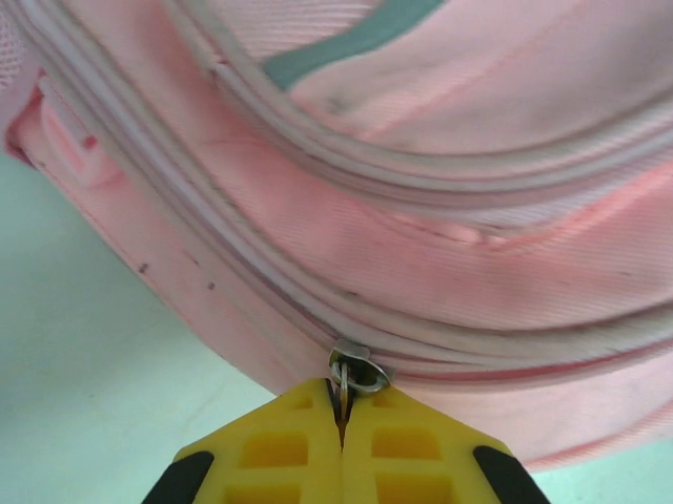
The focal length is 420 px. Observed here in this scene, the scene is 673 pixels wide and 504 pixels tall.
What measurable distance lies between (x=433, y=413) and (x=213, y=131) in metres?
0.07

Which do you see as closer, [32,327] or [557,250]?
[557,250]

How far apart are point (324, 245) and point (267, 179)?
2.0 centimetres

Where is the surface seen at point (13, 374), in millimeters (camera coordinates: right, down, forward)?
(-146, 55, 184)

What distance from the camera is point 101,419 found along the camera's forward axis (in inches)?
7.28

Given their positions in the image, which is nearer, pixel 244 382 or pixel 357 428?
pixel 357 428

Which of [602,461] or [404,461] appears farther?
[602,461]

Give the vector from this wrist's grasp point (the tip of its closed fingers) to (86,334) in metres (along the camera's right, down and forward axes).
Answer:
(-0.118, 0.004, 0.096)

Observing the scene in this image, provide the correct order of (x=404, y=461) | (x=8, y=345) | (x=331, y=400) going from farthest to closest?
(x=8, y=345), (x=331, y=400), (x=404, y=461)

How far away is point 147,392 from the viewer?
18.9 centimetres

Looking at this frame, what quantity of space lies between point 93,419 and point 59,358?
0.03 meters

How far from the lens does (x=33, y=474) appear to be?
0.587 ft

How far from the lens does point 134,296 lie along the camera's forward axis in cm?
19.5

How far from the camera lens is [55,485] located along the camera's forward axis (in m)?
0.18

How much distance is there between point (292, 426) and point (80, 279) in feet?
0.55

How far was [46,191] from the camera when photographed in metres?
0.20

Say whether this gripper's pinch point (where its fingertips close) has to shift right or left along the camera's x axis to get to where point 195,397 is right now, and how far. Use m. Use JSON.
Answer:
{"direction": "left", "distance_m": 0.067}

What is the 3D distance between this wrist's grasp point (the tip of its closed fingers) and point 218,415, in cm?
11.9

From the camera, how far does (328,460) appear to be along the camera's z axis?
61 millimetres

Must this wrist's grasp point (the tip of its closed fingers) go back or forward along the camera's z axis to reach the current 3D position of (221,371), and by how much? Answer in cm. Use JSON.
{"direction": "forward", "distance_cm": 10.0}

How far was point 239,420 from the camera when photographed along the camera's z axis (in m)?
0.07

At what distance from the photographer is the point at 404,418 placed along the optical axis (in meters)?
0.07

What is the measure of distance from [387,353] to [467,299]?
0.069ft

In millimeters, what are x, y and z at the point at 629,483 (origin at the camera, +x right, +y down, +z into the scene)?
(146, 116, 205)

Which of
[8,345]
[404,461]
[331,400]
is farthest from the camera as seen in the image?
[8,345]

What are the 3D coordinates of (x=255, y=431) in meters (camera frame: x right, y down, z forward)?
(-0.014, 0.031, 0.070)
